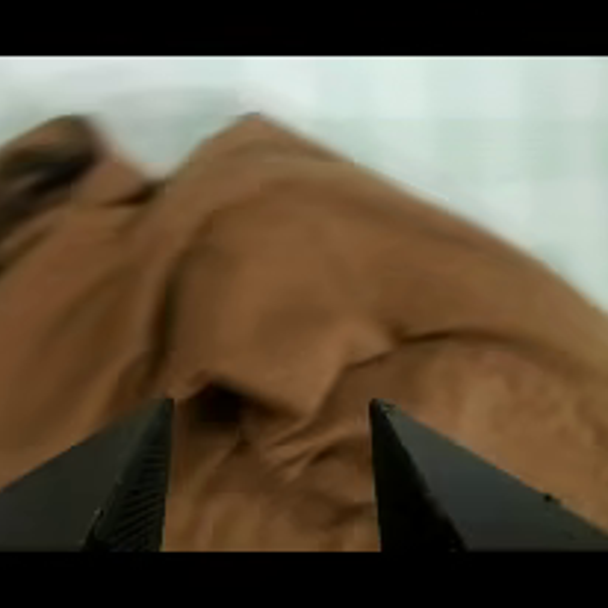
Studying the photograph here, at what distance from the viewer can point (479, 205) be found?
423 mm

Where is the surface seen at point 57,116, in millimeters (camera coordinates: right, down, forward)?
(-99, -75, 283)

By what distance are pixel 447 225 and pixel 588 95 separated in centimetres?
16.5

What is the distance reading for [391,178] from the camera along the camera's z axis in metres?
0.383

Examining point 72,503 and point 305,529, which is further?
point 305,529

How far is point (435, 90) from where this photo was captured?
39.7cm

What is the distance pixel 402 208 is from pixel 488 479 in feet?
0.969

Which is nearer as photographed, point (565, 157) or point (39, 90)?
point (39, 90)

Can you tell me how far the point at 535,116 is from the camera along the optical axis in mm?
446

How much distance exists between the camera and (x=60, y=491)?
8.1 centimetres

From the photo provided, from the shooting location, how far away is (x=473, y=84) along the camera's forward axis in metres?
0.413

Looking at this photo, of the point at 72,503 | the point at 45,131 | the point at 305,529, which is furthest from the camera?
the point at 305,529

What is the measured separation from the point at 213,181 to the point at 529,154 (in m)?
0.226

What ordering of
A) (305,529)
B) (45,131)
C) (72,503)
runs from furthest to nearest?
(305,529)
(45,131)
(72,503)

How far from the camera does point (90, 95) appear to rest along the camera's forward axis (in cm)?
29.0

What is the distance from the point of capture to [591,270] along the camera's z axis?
19.29 inches

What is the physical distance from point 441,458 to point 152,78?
254 millimetres

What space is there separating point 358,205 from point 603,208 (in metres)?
0.223

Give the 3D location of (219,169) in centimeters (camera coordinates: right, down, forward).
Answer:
(-3.7, -6.0, 31.6)

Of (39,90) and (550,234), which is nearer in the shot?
(39,90)

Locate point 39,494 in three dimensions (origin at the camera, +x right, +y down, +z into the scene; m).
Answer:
(-0.030, 0.022, 0.080)

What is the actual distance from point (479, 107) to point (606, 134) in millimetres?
124

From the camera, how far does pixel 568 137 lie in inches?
18.31
